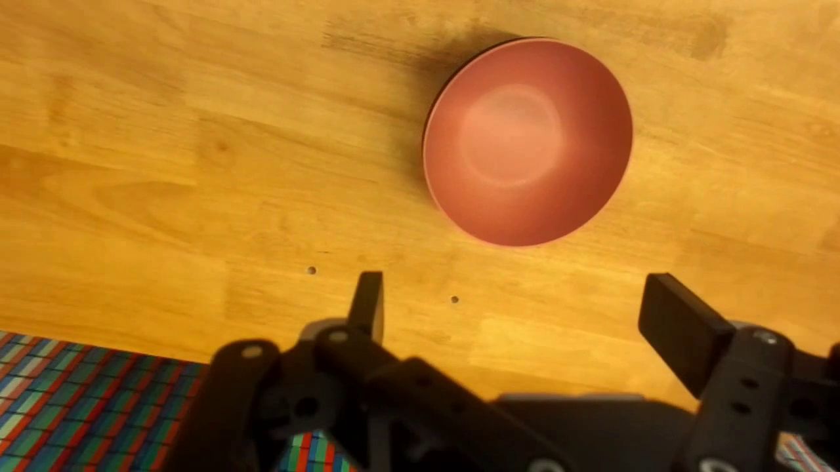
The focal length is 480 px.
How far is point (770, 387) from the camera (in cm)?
9.0
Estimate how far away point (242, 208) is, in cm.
48.1
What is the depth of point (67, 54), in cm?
41.2
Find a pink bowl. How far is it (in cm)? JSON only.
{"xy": [529, 136], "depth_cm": 45.7}
